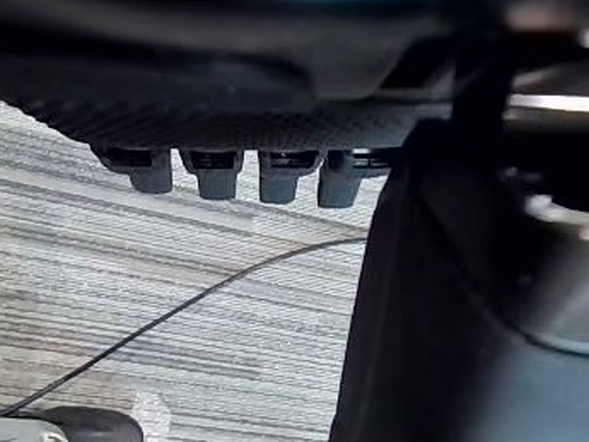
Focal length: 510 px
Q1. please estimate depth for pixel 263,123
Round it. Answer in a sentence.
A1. From the viewpoint of this photo, pixel 263,123 is 0.07 m away.

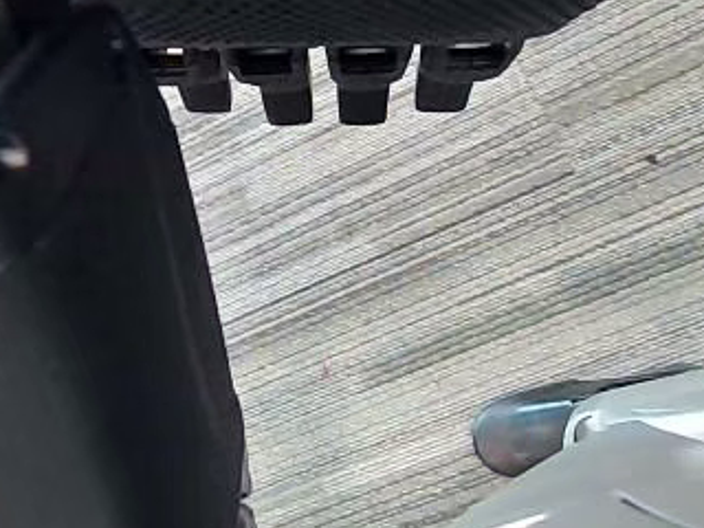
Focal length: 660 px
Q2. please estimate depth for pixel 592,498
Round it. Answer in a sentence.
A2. From the viewpoint of this photo, pixel 592,498 is 0.17 m away.

